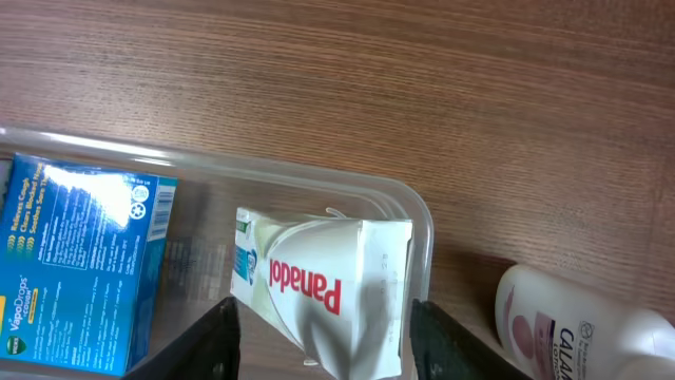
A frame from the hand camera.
Query: Where should a robot be, right or left of the white bottle @ x=577, y=336, to push it away from the side edge of the picture it's nearest?
Result: right
Query: If someone blew on the blue box @ x=85, y=212 from the side facing away from the middle of the photo, which way would it drift in the image, left or right?
Result: right
